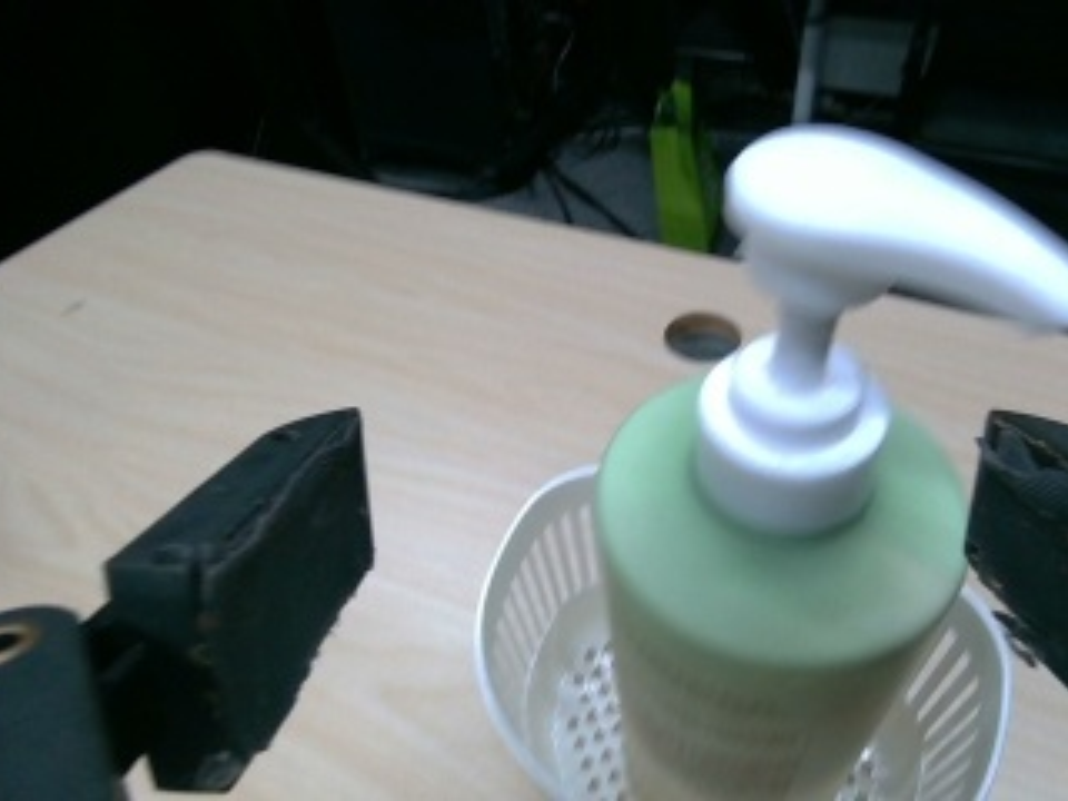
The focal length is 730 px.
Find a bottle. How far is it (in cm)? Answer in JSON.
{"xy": [782, 498], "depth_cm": 12.8}
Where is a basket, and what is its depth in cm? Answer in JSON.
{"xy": [929, 759], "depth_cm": 25.1}
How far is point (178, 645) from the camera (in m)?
0.061
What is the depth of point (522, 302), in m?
0.514
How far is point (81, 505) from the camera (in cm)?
40.1
